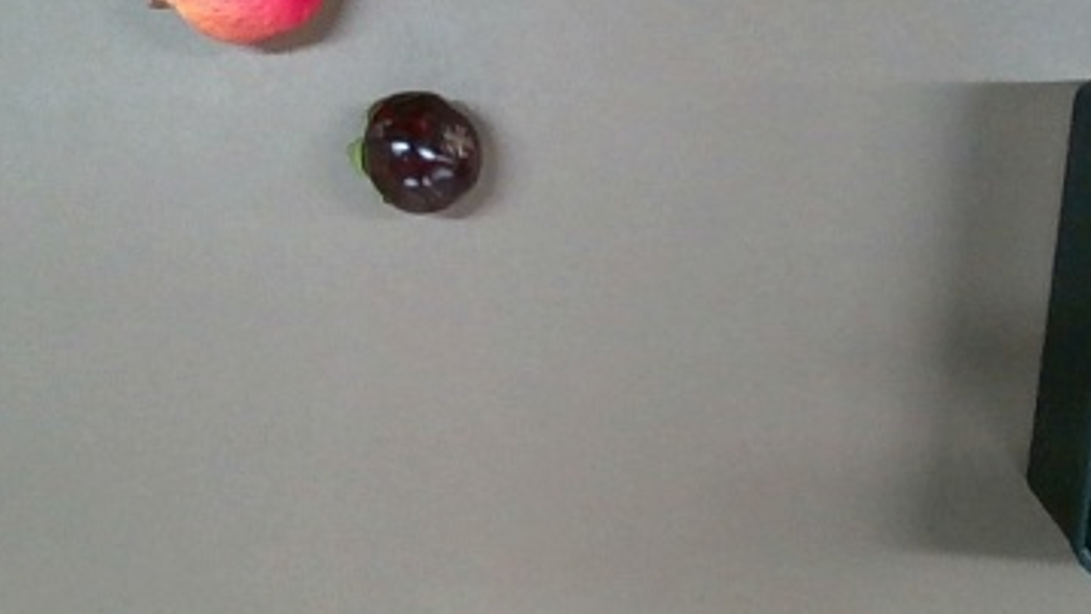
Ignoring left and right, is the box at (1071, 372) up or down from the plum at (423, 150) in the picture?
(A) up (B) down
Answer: (B) down
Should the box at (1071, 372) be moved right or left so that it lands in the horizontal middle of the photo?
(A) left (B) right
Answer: (A) left
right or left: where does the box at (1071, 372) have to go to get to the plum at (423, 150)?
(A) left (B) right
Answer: (A) left
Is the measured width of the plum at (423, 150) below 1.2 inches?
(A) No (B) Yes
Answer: (A) No
